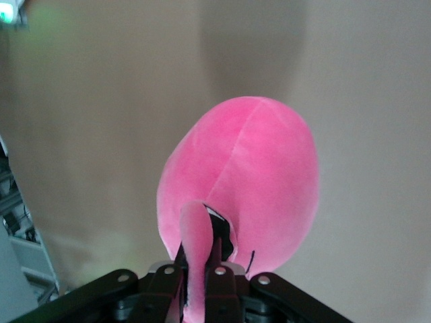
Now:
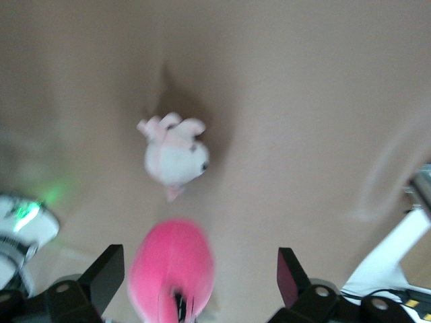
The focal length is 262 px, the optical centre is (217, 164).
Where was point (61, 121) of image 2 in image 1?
[117, 232]
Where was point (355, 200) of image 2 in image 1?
[417, 311]
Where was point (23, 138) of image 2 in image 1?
[86, 245]
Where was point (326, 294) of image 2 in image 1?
on the gripper
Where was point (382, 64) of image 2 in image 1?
[413, 183]
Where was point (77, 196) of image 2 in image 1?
hidden
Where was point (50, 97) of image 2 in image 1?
[108, 214]
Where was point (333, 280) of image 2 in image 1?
out of view
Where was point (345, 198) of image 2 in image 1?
[404, 307]
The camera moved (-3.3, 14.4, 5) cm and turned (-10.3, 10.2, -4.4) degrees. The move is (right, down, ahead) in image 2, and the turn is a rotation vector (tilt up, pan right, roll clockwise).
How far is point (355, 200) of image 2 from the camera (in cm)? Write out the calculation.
In image 1: (417, 311)
Lens distortion: small
With the camera's turn undone = (417, 311) rotated by (10.3, -10.2, 4.4) degrees = (332, 254)
Shift in y = 254 - 200 = 54 px
Pixels from centre = 254 - 164 = 90 px
Depth = (focal length * move down - pixels from centre * move ahead) / shift = (262 * 14.4 - 90 * 5) / 54 = (3772.8 - 450) / 54 = 3322.8 / 54 = 61.5 cm
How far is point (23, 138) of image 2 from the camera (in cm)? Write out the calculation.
In image 1: (86, 245)
Lens distortion: small
With the camera's turn undone = (86, 245) rotated by (10.3, -10.2, 4.4) degrees = (23, 189)
Shift in y = 189 - 138 = 51 px
Pixels from centre = 189 - 164 = 25 px
Depth = (focal length * move down - pixels from centre * move ahead) / shift = (262 * 14.4 - 25 * 5) / 51 = (3772.8 - 125) / 51 = 3647.8 / 51 = 71.5 cm
